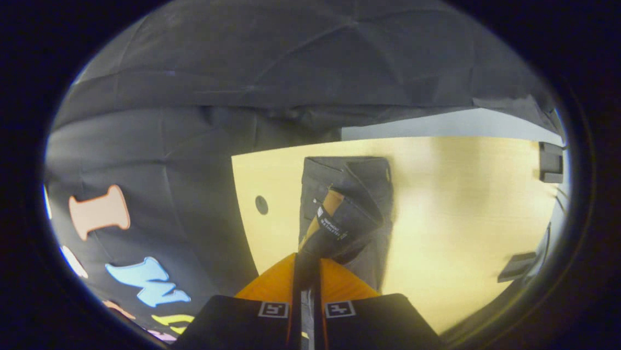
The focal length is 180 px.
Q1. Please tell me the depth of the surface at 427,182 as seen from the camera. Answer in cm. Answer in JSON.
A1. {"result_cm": 19.4}

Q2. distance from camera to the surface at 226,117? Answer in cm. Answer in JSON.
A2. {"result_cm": 56.5}

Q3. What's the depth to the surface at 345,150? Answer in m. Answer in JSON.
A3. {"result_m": 0.266}

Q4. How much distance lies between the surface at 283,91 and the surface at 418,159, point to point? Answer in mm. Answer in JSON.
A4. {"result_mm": 464}

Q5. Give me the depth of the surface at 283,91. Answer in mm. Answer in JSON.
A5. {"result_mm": 495}

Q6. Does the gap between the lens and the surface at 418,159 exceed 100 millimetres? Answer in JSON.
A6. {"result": true}

